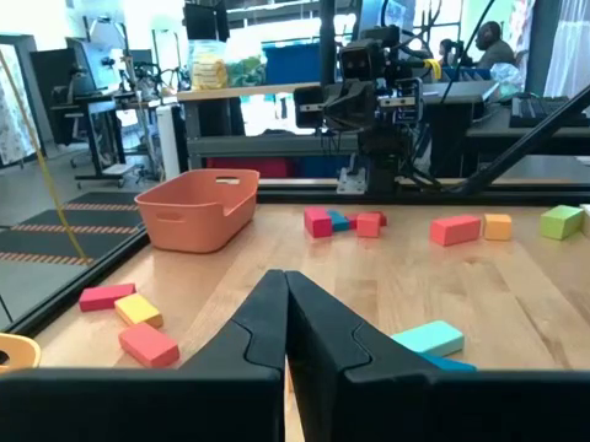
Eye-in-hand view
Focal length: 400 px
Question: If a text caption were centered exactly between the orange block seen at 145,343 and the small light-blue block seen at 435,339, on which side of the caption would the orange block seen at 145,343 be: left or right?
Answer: left

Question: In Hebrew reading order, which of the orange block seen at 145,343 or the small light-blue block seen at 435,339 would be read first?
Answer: the small light-blue block

